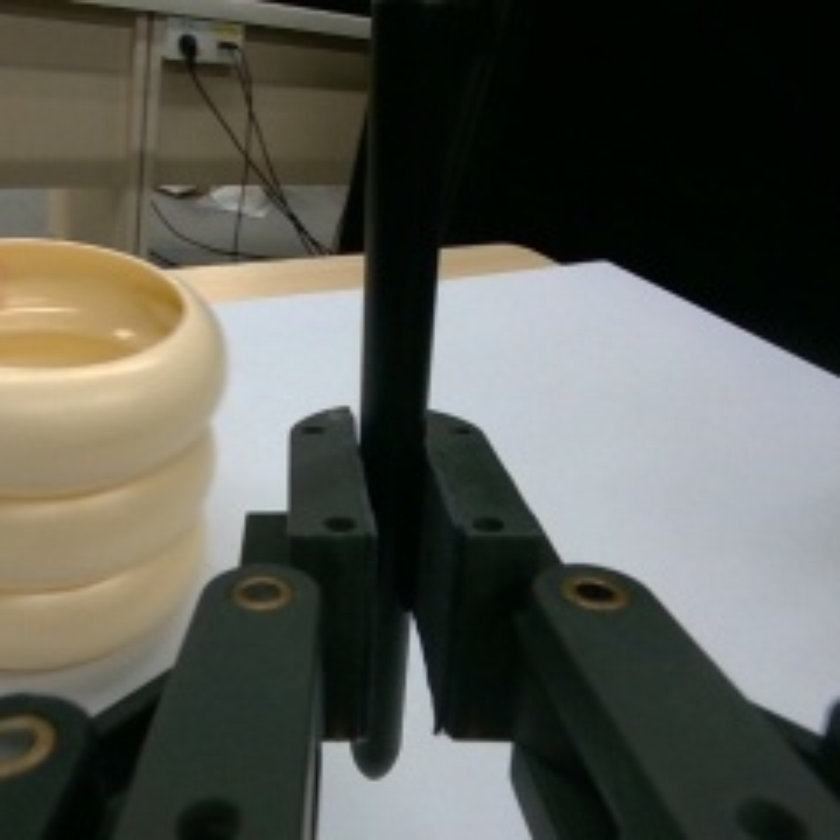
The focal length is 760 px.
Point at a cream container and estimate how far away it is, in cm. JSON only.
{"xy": [78, 551], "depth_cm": 19.1}
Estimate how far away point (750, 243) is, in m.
0.992
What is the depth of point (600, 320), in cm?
54.7
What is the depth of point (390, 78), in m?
0.077
